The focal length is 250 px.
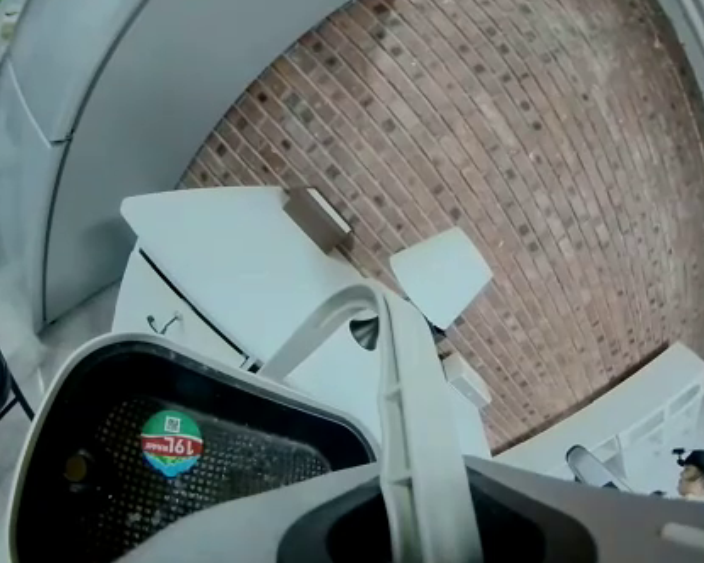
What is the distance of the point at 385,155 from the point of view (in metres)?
0.831

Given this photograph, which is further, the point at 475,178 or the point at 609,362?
the point at 609,362

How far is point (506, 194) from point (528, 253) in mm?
244

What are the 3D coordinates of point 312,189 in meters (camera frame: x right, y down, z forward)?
(-0.135, -0.306, 0.877)

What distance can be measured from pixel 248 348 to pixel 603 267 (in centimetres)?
127.5

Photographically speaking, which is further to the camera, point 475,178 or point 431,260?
point 475,178

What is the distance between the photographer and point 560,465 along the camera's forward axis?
80.2 cm

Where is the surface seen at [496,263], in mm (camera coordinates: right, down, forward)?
(530, -84, 866)

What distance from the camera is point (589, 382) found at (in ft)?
3.075

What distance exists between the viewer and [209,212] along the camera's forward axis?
1.807 ft

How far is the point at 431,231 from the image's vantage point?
88.2cm

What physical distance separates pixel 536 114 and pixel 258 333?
1.031 m

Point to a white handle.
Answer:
[414, 412]

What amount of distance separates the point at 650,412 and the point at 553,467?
0.600 metres

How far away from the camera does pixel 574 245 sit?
30.28 inches

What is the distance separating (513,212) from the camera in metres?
0.796

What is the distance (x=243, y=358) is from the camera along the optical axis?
1.549ft

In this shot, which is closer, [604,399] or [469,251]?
[469,251]
